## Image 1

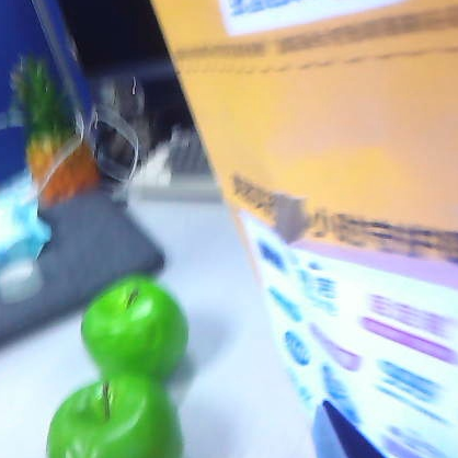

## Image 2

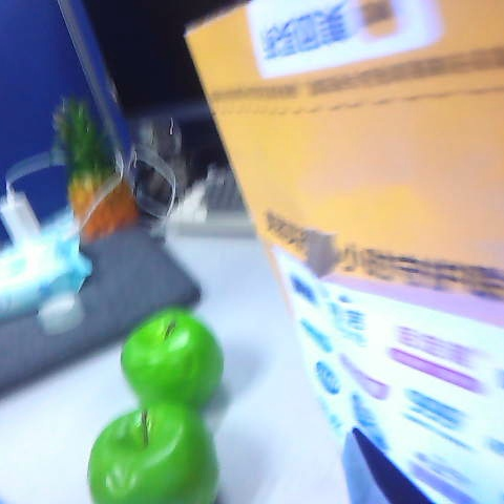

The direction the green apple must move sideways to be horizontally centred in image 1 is right.
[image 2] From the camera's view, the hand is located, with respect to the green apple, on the right.
